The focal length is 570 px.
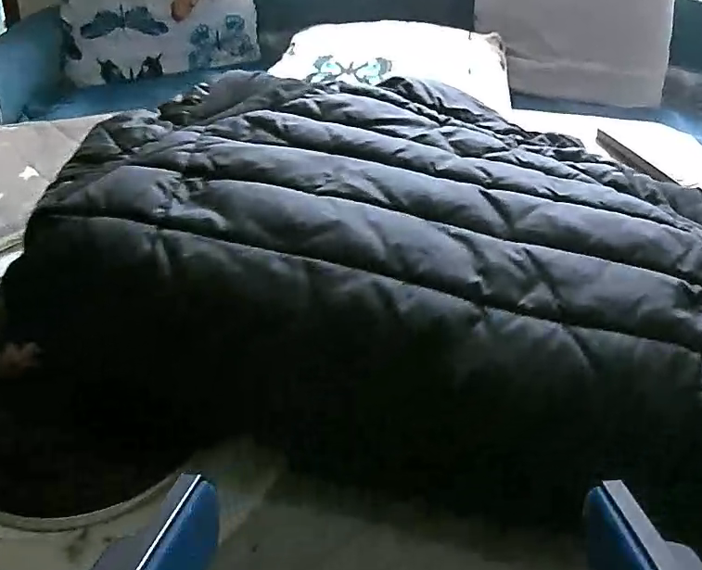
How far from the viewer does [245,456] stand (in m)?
0.263

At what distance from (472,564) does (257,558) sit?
0.095 m

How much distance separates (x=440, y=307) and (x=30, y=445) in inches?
9.00

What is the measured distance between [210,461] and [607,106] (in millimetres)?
1746

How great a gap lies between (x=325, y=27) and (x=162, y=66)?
0.550 m

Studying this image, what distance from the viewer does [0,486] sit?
0.798 ft

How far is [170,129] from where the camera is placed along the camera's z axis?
339mm

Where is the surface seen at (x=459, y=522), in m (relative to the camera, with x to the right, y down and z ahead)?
(0.049, 0.109, 0.239)

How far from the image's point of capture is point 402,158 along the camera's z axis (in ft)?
0.996

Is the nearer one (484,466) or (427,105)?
(484,466)

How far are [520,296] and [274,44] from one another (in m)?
1.778

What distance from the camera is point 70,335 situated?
25.8 cm

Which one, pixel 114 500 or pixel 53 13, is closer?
pixel 114 500

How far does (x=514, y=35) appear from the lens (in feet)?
5.247

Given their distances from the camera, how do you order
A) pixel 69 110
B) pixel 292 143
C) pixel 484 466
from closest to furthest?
pixel 484 466 < pixel 292 143 < pixel 69 110

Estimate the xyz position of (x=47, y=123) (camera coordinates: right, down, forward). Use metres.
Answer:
(-0.336, -0.182, 0.544)

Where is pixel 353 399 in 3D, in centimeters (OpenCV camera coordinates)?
(0.1, 4.6, 22.4)

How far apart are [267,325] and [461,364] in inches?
3.10

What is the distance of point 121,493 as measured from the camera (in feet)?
0.808

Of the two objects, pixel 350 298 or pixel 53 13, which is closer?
pixel 350 298

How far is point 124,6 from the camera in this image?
161.7 cm

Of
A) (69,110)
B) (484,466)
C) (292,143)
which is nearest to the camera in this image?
(484,466)

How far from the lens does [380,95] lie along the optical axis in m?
0.376
